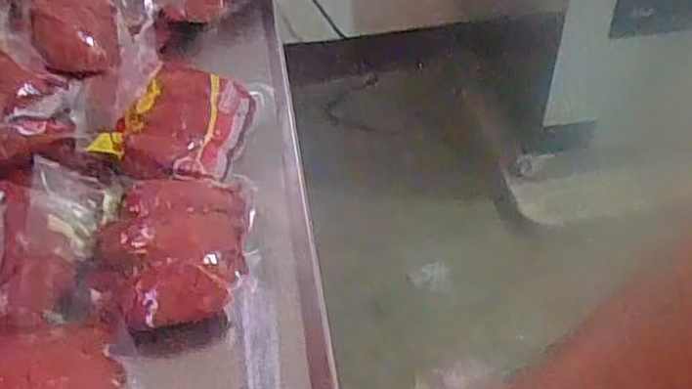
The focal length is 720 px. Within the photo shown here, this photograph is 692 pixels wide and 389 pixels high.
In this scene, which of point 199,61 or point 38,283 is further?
point 199,61

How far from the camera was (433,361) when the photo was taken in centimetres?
136.9

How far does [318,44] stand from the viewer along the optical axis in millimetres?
1860

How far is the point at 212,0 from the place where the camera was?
71.8cm

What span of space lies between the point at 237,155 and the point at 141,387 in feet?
0.68

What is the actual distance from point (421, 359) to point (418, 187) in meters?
0.74

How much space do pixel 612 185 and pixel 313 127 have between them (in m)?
0.73

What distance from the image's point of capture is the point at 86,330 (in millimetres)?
436

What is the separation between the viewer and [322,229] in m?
1.55

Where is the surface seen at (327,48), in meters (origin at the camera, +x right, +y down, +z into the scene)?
(-0.048, -0.384, 1.886)

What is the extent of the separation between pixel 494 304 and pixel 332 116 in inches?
26.12

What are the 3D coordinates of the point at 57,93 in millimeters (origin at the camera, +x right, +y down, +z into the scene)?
(-222, -78, 552)

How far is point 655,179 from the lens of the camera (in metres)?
1.54

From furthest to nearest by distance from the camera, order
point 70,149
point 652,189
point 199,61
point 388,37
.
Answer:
point 388,37, point 652,189, point 199,61, point 70,149

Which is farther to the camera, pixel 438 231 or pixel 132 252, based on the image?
pixel 438 231

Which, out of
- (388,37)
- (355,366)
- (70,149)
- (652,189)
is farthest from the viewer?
(388,37)

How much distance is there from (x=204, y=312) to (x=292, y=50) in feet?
4.75

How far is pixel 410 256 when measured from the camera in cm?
150.8

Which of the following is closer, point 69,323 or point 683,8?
point 69,323

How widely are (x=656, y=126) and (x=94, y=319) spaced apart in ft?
4.41

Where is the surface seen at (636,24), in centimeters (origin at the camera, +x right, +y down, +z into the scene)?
(54.1, -31.6, 133.5)

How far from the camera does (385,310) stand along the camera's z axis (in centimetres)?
140.8

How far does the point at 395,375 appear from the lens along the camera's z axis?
132.6cm
